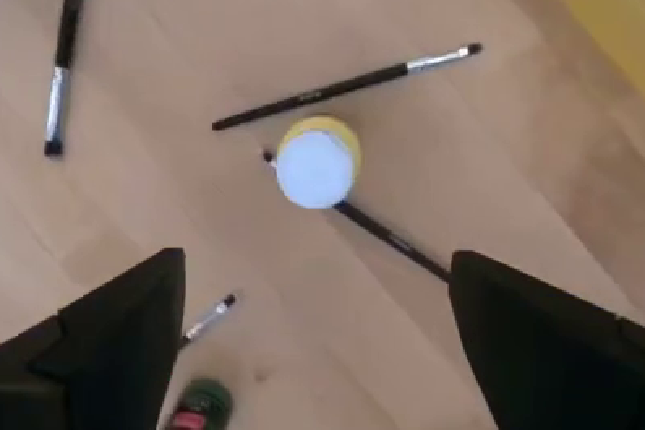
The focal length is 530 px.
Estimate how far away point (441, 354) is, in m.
0.288
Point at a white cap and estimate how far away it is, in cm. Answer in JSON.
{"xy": [315, 156], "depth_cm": 17.9}
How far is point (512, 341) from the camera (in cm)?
8.4
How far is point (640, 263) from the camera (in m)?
0.264
